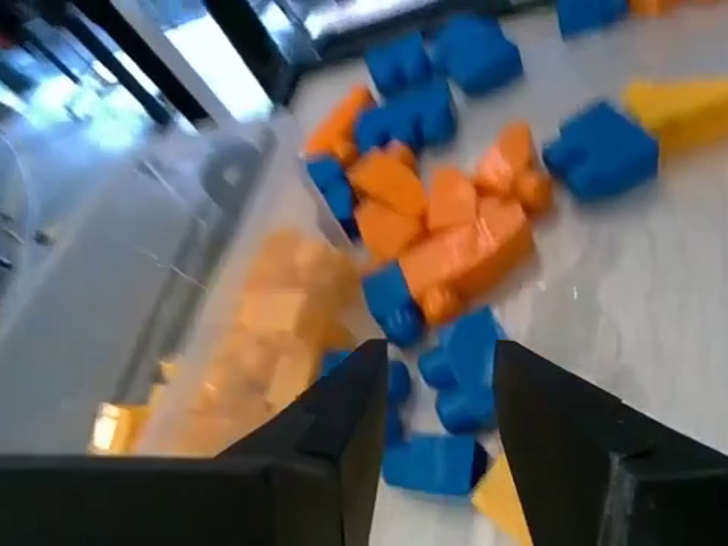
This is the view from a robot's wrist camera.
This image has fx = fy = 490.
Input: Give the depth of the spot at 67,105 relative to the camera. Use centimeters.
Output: ~371.0 centimeters.
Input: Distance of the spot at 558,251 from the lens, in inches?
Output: ~13.4 inches.
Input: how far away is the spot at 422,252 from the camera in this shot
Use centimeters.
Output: ~35.2 centimeters.
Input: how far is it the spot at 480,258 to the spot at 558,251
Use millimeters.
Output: ~60 millimeters.
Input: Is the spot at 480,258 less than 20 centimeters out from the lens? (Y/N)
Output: N.
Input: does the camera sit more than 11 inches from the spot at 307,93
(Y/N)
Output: Y.
